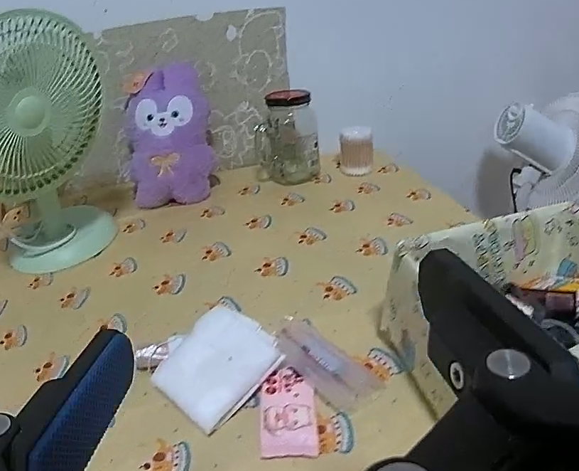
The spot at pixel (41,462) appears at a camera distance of 6.7 cm.
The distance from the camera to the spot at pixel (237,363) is 31.9 cm.
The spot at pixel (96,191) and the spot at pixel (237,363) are 53.1 cm apart.
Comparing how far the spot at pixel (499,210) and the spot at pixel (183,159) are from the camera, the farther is the spot at pixel (499,210).
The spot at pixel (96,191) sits 72.0 cm from the camera.
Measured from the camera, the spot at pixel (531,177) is 78.9 cm away.
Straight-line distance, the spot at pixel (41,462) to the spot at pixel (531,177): 91.5 cm.
